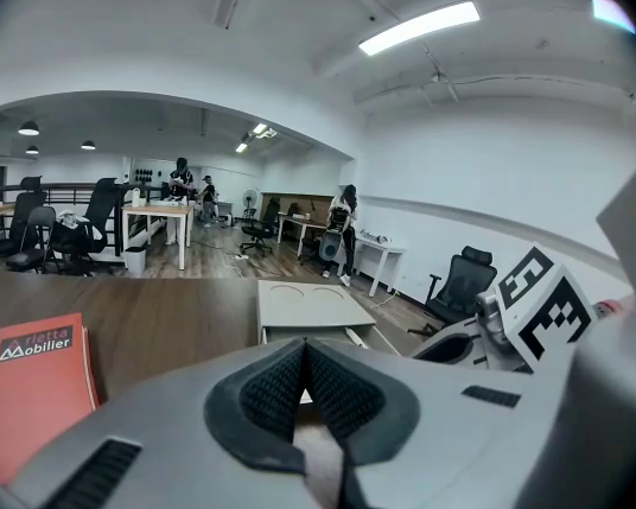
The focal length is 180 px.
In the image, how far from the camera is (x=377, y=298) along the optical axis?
246.0 centimetres

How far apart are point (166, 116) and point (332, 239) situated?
571.3cm

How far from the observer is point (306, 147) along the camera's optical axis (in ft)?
14.079

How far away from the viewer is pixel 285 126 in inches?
81.47

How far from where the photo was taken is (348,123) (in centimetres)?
260.8

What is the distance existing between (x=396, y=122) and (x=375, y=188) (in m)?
1.137

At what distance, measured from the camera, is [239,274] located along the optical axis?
2.164 m

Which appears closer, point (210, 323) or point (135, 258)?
point (210, 323)

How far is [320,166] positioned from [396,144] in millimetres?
1917

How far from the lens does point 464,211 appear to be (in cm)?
191.2

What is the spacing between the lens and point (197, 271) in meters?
1.937

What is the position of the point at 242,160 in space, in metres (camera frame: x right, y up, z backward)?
(-2.213, 2.826, -4.697)

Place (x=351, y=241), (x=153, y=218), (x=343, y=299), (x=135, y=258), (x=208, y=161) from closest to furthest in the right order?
1. (x=343, y=299)
2. (x=135, y=258)
3. (x=351, y=241)
4. (x=153, y=218)
5. (x=208, y=161)

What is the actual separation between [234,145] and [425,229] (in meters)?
5.398

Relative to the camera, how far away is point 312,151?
412.9 centimetres

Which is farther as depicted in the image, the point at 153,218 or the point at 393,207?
the point at 153,218

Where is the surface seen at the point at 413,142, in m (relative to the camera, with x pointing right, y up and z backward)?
(1.430, 1.621, -2.243)

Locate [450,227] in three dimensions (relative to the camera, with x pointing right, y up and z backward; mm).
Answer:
(1722, 346, -2065)

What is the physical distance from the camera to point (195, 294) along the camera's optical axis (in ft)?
1.238

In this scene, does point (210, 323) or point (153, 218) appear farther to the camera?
point (153, 218)

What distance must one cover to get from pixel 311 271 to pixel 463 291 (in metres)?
2.128

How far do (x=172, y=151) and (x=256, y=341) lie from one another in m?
6.044

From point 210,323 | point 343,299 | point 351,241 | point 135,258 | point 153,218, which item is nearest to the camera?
point 210,323
